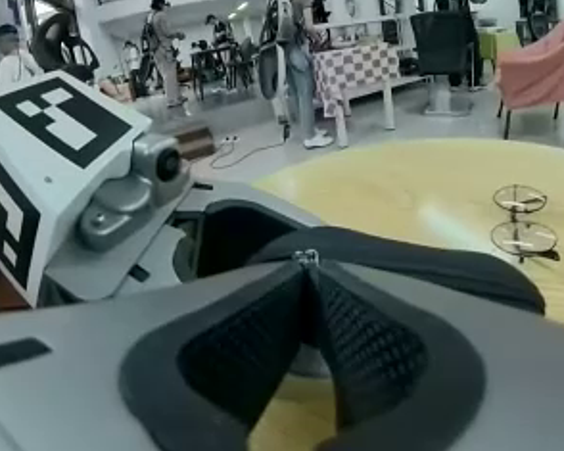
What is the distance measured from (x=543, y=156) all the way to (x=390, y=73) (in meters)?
2.142

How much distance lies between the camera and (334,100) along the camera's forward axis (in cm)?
201.5

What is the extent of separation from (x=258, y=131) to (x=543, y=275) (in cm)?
302.3

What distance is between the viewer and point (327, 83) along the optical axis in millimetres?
1932

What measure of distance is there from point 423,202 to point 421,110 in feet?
9.197

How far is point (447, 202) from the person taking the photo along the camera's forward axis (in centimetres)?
28.9

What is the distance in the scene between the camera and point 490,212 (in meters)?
0.257

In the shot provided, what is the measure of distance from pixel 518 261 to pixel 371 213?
153 mm

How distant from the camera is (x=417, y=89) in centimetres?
321.1

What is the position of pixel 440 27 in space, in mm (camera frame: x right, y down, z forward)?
(1342, -1581, 1799)

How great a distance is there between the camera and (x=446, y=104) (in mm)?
2461

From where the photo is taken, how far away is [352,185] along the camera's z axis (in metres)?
0.367

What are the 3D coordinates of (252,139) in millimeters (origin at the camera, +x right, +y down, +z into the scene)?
(-314, -851, 2839)

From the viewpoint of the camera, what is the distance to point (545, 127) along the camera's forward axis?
1.650 m

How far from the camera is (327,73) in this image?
1885 millimetres

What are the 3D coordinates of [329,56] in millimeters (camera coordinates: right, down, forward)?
(330, -1207, 1824)
